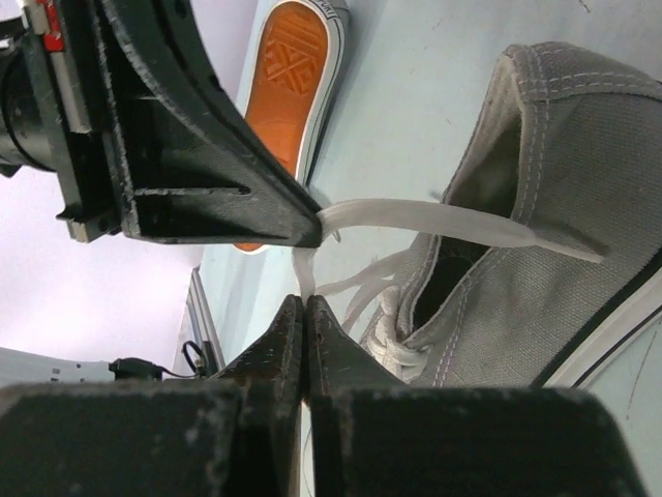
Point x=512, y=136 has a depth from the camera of 12.9 centimeters.
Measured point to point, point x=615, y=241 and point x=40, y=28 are 19.6 centimeters apart.
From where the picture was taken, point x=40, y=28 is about 14.7 centimeters away.
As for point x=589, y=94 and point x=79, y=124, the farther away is point x=79, y=124.
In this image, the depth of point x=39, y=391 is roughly 3.3 centimeters.
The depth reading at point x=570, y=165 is 12.7 centimeters.
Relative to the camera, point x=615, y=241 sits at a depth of 12.9 centimeters.
